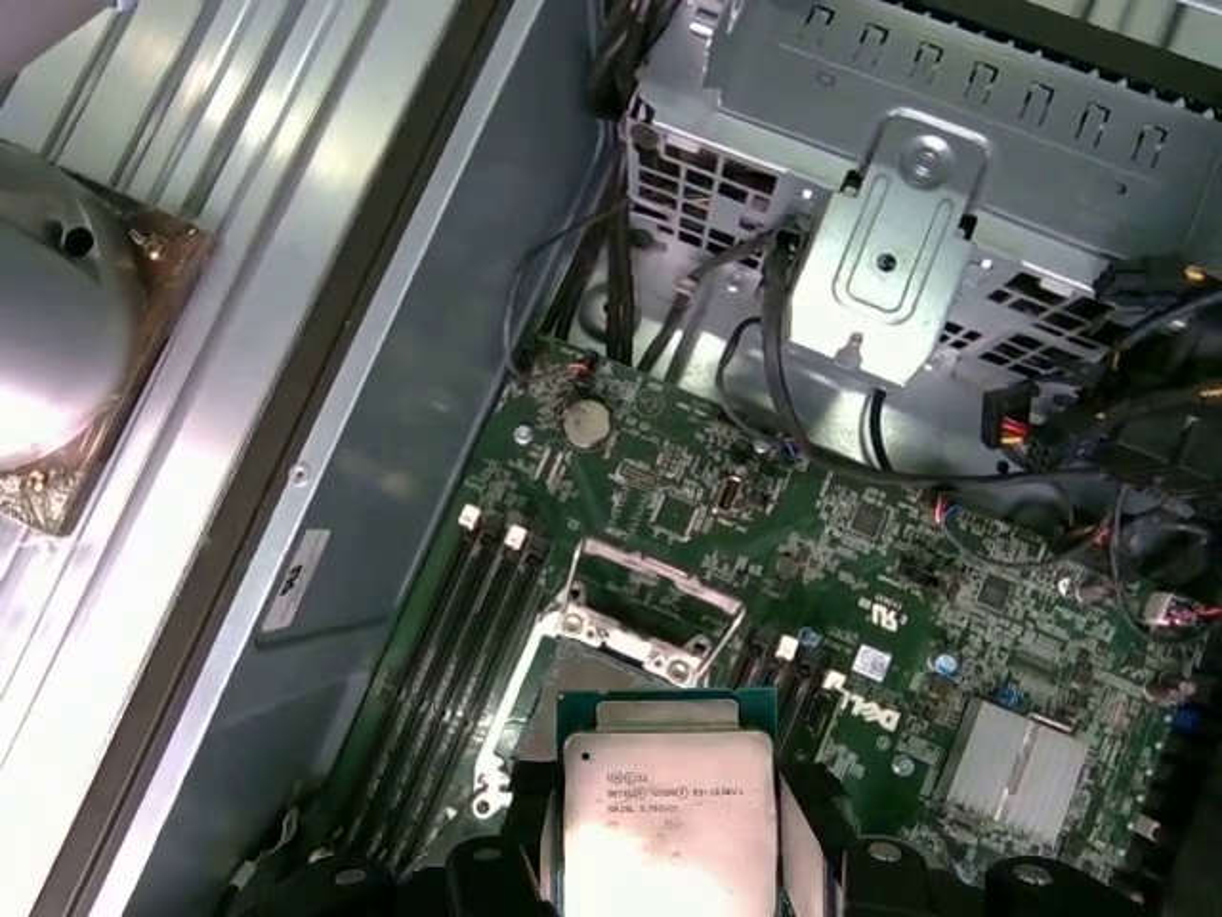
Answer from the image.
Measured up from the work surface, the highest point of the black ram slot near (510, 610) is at 1 in.
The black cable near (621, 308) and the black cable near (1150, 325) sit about 8 in from each other.
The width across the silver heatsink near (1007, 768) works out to 2 in.
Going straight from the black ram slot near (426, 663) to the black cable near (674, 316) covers 7 in.
